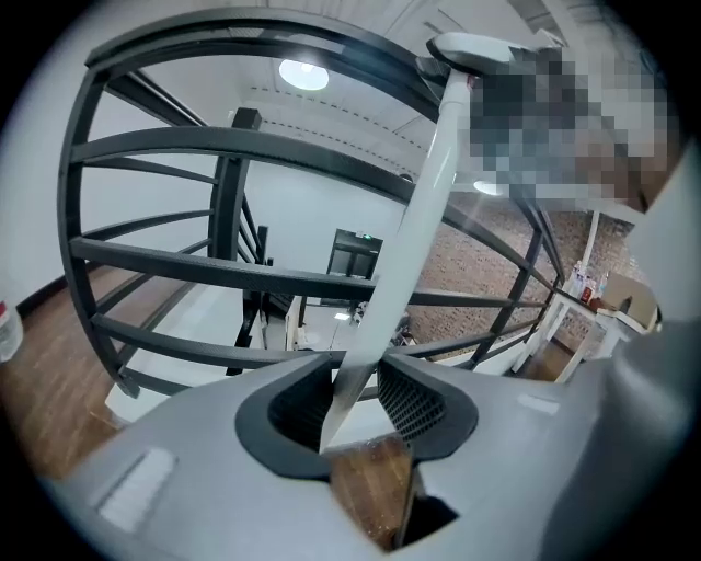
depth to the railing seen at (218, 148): 5.4 in
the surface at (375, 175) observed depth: 8.4 in
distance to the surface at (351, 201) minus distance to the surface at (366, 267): -55.5 in
